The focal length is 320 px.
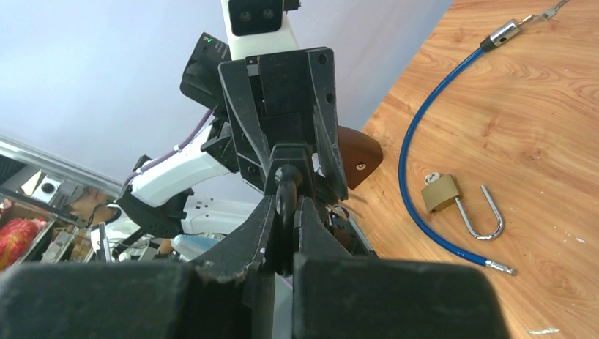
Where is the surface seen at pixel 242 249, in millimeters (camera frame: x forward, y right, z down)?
(84, -15, 21)

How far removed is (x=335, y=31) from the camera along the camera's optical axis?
0.74 meters

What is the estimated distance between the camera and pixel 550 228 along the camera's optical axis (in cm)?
36.9

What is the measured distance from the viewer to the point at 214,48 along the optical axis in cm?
32.1

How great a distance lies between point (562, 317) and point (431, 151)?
0.31m

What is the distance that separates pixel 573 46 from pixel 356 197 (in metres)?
0.43

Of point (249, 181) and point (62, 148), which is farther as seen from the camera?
point (62, 148)

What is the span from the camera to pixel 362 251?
0.60m

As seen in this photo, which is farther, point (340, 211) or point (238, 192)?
point (238, 192)

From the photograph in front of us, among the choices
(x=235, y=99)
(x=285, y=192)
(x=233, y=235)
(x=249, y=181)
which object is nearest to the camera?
(x=233, y=235)

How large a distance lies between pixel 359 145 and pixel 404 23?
1.122 ft

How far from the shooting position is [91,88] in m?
0.68

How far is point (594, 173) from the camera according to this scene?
357 mm

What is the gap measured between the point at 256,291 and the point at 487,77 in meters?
0.61

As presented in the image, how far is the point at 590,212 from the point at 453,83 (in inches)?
13.27

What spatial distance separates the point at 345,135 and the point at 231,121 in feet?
1.45

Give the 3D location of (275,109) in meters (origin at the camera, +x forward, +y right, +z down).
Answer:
(0.265, -0.020, -0.051)

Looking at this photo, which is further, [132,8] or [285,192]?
[132,8]

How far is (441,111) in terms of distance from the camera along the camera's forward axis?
0.60 meters

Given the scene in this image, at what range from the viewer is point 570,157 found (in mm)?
383

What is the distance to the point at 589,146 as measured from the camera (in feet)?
1.22

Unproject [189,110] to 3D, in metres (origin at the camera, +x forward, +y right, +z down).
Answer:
(0.747, -0.265, -0.142)

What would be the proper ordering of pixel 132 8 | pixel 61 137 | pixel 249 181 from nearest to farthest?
pixel 249 181, pixel 132 8, pixel 61 137
